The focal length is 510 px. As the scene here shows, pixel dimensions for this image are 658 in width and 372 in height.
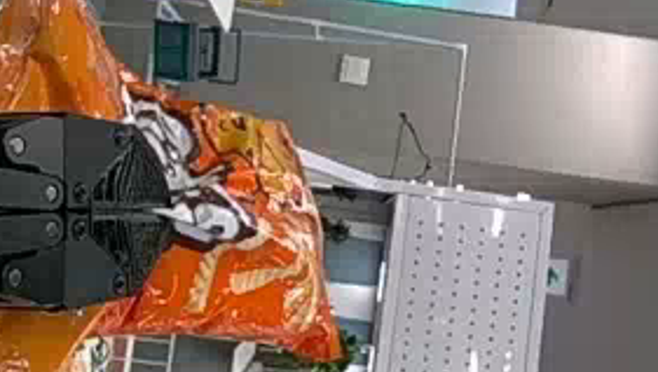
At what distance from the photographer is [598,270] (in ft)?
9.200

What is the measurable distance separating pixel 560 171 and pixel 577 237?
1.105m

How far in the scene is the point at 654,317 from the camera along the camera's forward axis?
2.250m

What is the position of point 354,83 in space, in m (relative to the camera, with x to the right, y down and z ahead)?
(0.116, -0.456, 2.278)

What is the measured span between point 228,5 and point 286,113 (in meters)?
0.849

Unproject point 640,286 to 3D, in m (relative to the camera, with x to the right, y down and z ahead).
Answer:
(1.514, 0.489, 2.394)

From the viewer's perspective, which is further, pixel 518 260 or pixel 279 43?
pixel 279 43

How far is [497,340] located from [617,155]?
6.424ft

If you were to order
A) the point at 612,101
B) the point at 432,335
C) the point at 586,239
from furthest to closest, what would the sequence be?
the point at 586,239 → the point at 612,101 → the point at 432,335

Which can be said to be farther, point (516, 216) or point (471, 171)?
point (471, 171)

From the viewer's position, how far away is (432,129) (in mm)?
2252

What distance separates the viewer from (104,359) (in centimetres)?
52.9

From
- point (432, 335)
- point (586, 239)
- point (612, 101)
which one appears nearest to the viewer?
point (432, 335)

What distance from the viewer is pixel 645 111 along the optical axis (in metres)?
2.222

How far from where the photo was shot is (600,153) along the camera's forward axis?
2207 mm

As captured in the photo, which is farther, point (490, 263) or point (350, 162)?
point (350, 162)

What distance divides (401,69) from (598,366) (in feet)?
6.245

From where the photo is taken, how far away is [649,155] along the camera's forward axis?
220.0 cm

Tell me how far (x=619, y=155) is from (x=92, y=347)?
229.8 cm

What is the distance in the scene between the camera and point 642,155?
220.1cm

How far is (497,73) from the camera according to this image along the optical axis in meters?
2.266

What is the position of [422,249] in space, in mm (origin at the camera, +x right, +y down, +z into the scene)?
(113, 77, 607)

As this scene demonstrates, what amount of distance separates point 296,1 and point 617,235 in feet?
6.718
